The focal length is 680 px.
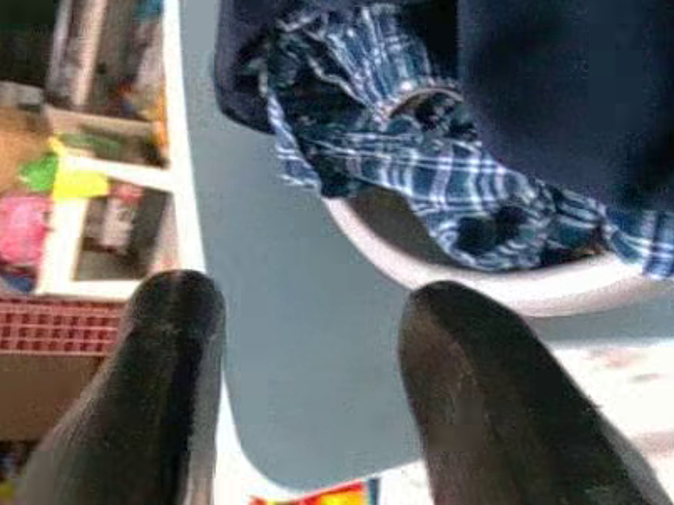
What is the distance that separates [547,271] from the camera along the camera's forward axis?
0.815 ft

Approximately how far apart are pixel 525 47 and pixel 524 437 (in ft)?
0.422

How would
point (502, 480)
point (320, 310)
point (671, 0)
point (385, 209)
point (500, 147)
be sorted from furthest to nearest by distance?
point (320, 310) > point (385, 209) > point (500, 147) > point (671, 0) > point (502, 480)

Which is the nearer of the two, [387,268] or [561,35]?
[561,35]

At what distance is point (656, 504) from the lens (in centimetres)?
6.4

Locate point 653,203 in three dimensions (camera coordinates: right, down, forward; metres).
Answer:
(0.082, -0.013, 0.185)

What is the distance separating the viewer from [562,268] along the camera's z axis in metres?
0.245

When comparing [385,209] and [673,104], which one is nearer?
[673,104]

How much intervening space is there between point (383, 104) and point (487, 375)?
17.0cm

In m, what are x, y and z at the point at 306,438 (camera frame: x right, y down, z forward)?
(-0.017, 0.098, 0.351)

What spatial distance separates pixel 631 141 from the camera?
17.2cm

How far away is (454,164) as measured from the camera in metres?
0.252

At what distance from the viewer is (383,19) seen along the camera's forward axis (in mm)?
218

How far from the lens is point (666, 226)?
197mm

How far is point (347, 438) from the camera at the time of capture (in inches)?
14.20

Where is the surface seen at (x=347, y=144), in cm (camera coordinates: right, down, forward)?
(0.3, -4.5, 28.0)

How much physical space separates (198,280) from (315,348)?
0.281 m

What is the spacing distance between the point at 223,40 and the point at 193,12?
21.5 cm

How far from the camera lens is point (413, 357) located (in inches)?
3.76

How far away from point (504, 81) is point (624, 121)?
3.1 centimetres

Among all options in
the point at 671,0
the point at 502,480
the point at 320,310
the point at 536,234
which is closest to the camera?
the point at 502,480

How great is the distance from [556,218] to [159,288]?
0.562 ft

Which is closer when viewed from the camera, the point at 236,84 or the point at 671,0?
the point at 671,0
